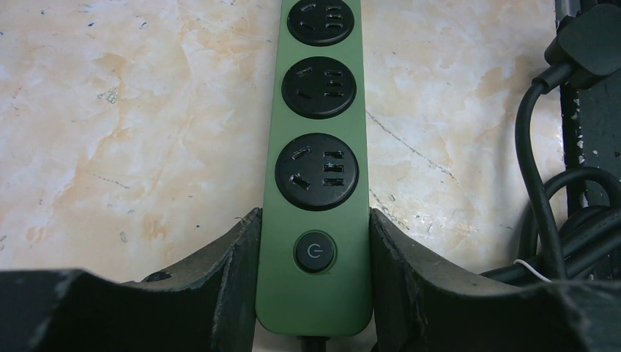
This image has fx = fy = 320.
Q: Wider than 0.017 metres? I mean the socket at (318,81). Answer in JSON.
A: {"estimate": true}
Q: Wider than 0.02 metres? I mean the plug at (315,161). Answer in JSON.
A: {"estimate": true}
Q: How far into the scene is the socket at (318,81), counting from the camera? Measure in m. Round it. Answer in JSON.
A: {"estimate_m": 0.15}
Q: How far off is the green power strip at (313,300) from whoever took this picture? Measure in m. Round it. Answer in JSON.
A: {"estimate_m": 0.12}
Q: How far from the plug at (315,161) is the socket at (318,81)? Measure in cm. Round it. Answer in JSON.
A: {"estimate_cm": 4}
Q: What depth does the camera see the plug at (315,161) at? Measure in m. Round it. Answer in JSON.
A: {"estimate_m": 0.14}
